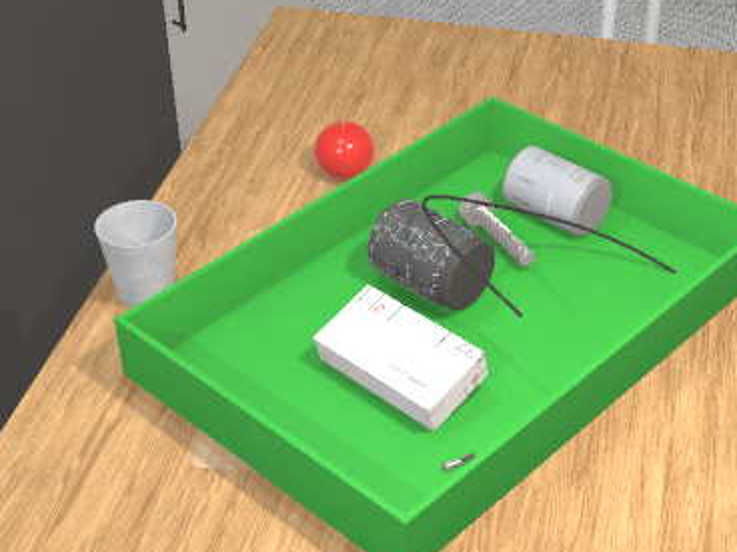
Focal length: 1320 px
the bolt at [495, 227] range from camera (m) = 1.53
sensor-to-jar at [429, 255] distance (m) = 1.41
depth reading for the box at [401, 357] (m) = 1.33
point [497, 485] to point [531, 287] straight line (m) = 0.33
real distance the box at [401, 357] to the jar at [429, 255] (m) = 0.14
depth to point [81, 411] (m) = 1.34
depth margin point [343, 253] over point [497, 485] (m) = 0.32
